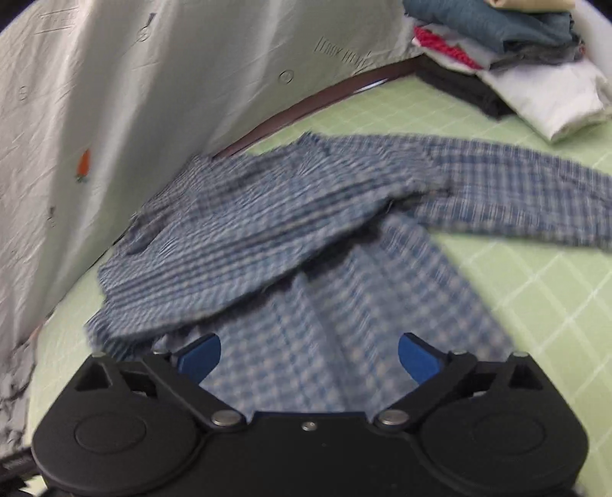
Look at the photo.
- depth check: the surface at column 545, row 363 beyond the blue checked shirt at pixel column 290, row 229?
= No
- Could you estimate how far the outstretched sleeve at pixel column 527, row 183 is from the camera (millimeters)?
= 216
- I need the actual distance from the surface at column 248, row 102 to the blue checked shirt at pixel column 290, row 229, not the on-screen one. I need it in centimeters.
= 33.4
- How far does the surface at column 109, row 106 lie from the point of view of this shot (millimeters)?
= 345
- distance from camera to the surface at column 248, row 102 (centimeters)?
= 44.8
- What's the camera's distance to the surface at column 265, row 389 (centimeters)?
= 21.6
